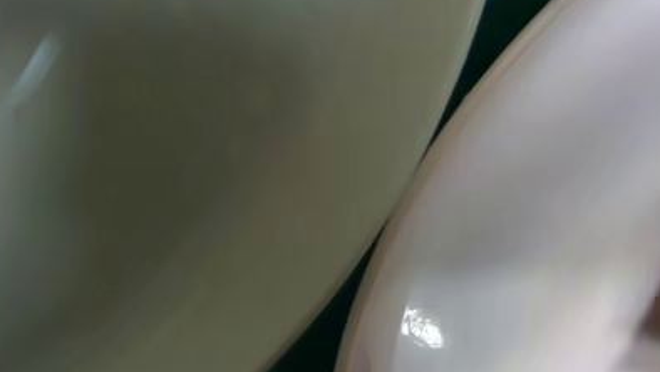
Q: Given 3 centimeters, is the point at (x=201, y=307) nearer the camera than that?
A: no
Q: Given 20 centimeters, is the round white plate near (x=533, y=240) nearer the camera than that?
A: yes
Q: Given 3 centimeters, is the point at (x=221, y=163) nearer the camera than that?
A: no
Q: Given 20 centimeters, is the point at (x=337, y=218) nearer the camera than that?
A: yes
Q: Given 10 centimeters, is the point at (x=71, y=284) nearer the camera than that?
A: yes
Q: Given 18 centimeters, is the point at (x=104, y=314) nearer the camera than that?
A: yes
